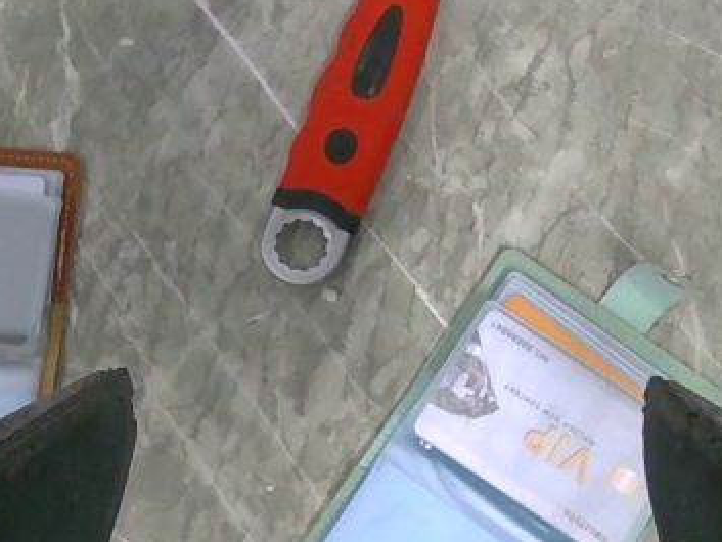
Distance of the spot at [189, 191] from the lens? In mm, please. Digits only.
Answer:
350
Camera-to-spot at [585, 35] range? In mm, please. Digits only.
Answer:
360
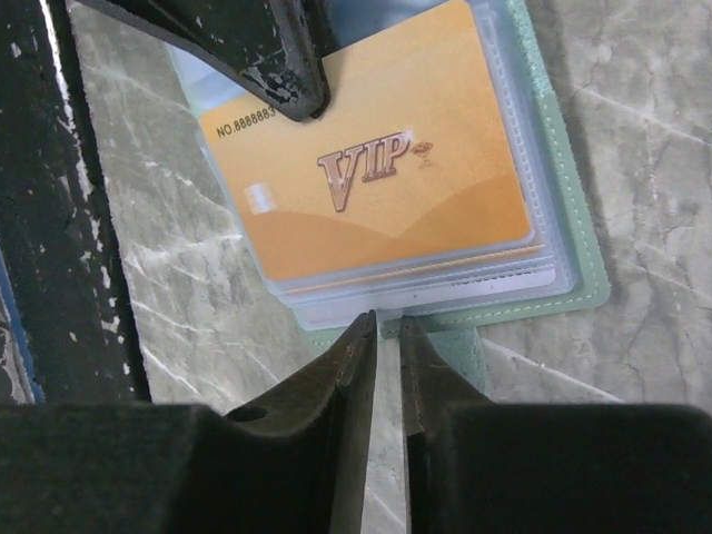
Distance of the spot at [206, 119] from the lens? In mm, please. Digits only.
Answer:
139
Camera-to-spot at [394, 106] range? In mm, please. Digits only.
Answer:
113
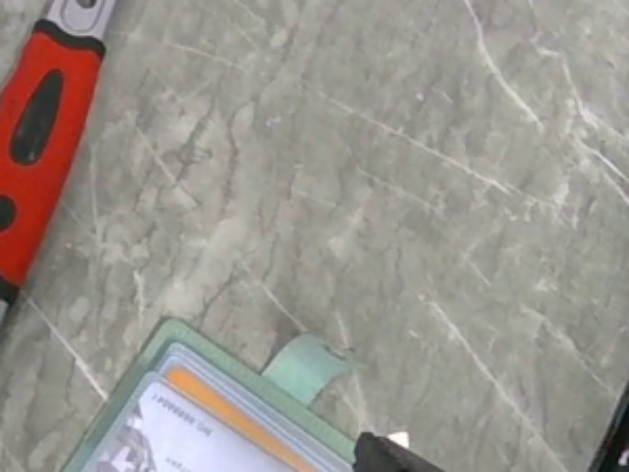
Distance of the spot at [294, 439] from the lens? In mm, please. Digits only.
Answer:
332
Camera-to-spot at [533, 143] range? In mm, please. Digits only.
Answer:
414
